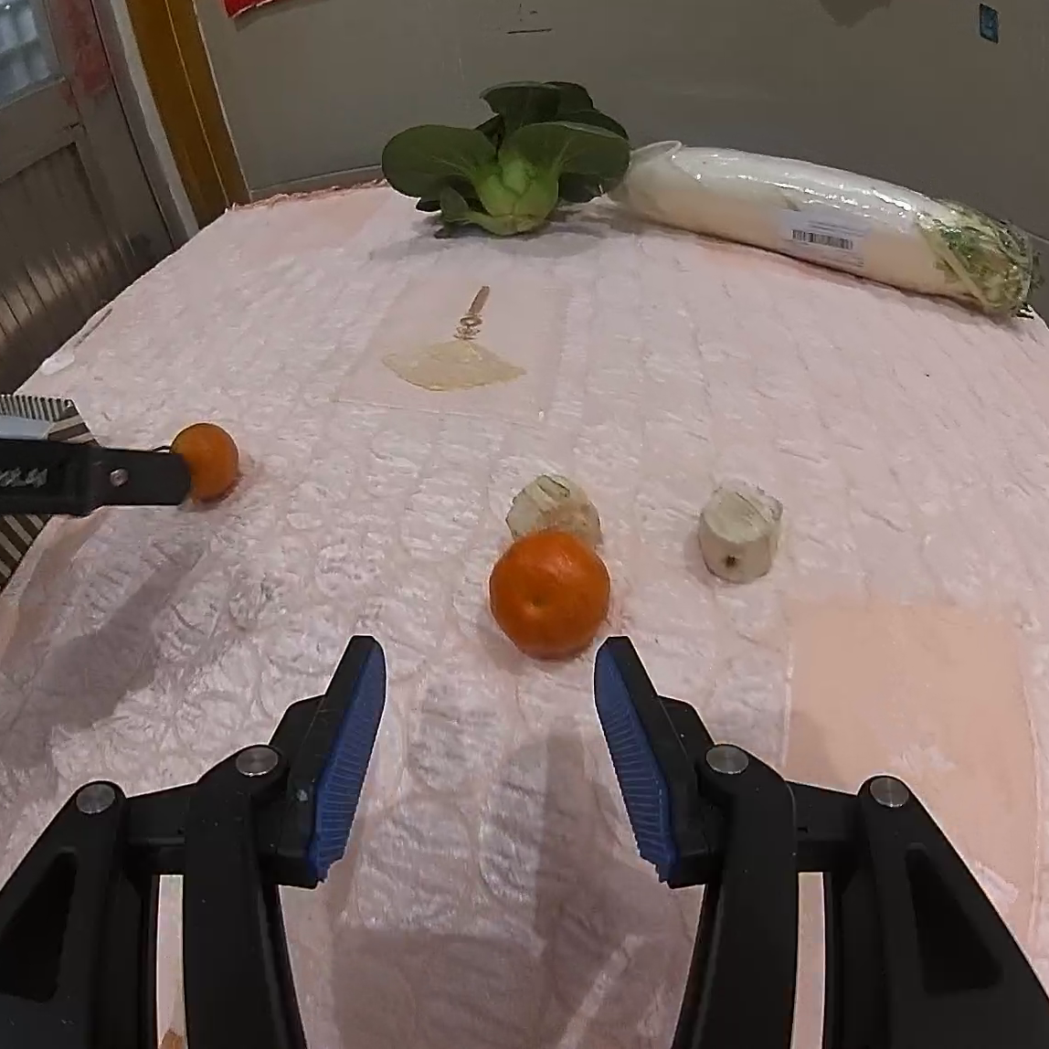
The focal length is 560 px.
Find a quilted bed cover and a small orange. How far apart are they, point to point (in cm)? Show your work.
Quilted bed cover: pixel (960, 544), depth ≈ 15.8 cm
Small orange: pixel (549, 585), depth ≈ 14.9 cm
Difference across the image ≈ 16.7 cm
Depth difference = 15.8 − 14.9 = 0.9 cm
Straight-line distance = √(difference across the image² + depth difference²) = √(16.7² + 0.9²) = 16.7 cm
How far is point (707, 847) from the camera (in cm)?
6.2
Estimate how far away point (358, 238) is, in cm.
42.1
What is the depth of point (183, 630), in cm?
18.7
